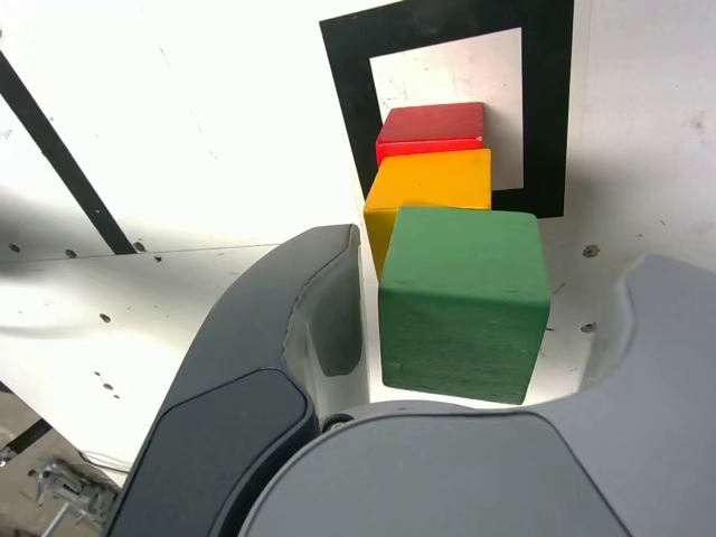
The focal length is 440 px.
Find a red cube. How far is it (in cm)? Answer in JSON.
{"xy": [431, 120], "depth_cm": 17.9}
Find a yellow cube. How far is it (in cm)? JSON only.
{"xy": [431, 186], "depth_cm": 14.6}
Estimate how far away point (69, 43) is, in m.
0.213
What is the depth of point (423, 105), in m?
0.194
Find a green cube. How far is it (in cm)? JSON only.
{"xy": [460, 303], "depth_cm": 10.0}
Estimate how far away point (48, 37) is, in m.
0.214
